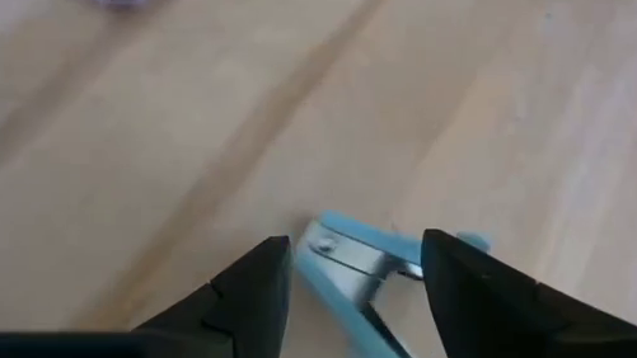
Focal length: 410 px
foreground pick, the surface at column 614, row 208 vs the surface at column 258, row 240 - The surface at column 258, row 240.
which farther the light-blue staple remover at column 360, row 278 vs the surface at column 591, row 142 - The surface at column 591, row 142.
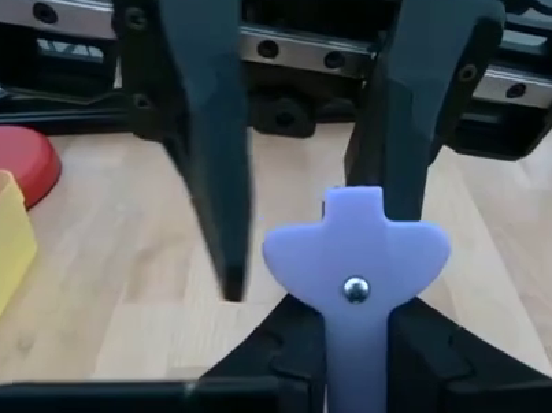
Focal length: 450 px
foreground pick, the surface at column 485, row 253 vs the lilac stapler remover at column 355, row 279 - The lilac stapler remover at column 355, row 279.
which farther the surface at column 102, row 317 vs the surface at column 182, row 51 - The surface at column 102, row 317.
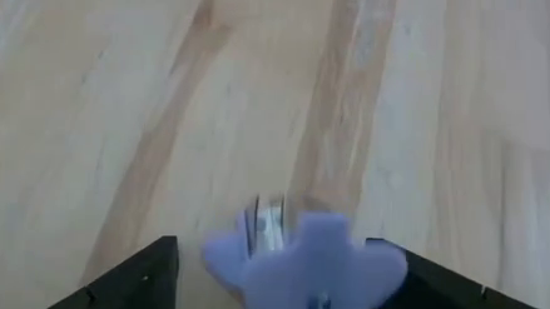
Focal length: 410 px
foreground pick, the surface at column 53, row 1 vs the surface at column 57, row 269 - The surface at column 57, row 269.
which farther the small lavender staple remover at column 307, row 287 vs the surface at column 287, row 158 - The surface at column 287, row 158.
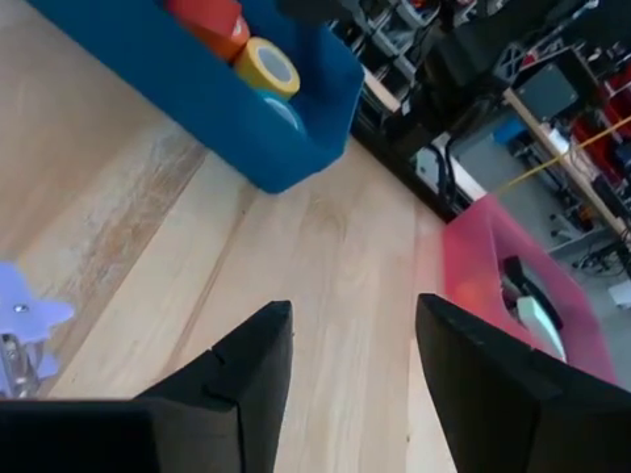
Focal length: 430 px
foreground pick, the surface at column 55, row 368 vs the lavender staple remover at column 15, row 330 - The lavender staple remover at column 15, row 330.
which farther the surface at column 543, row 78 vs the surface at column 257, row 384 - The surface at column 543, row 78.
